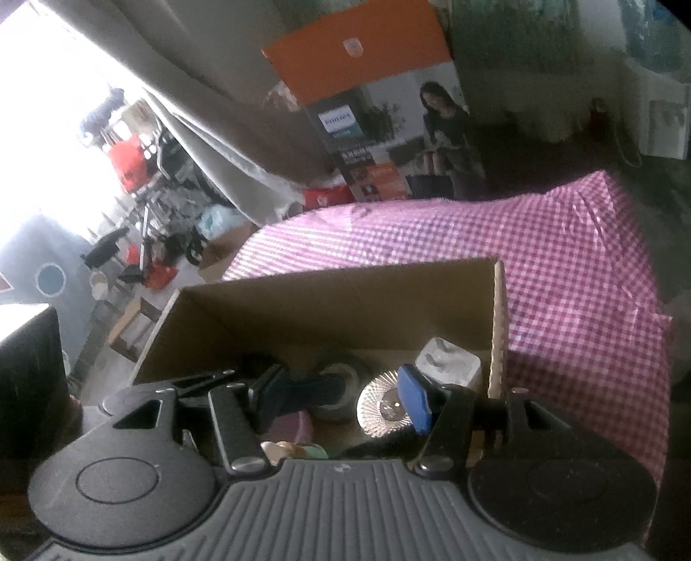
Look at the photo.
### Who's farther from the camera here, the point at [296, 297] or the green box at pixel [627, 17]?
Can't see any green box

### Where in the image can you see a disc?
[381, 408]

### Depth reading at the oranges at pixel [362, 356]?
No oranges in this image

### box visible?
Yes

